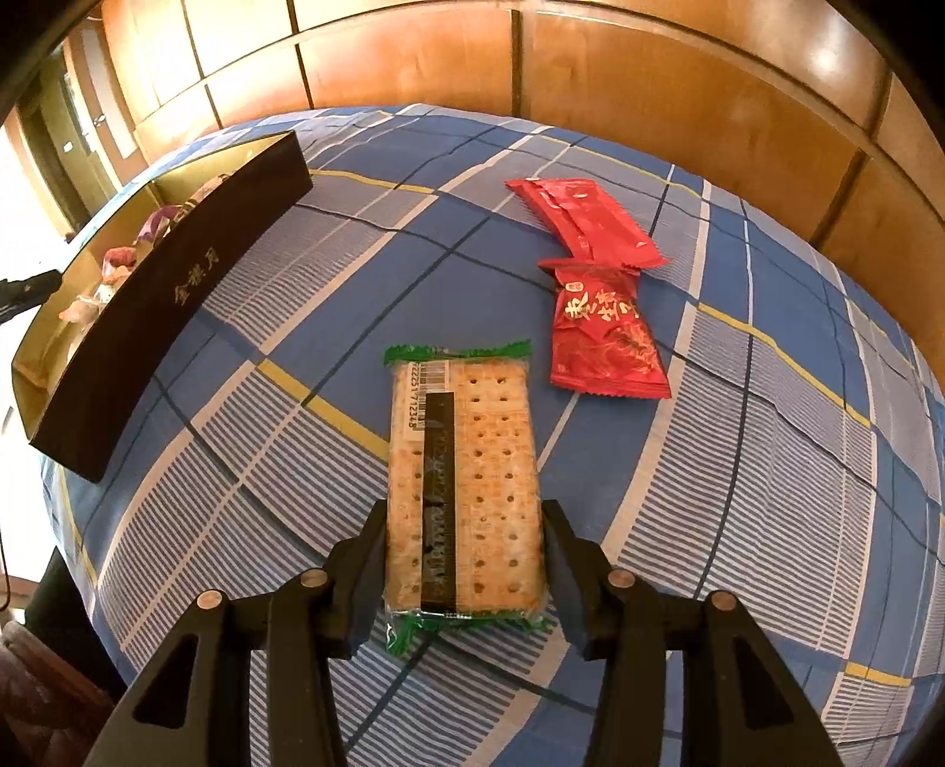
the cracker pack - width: 4.6 cm.
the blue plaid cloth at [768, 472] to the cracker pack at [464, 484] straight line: 14.1 cm.
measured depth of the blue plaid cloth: 12.2 cm.
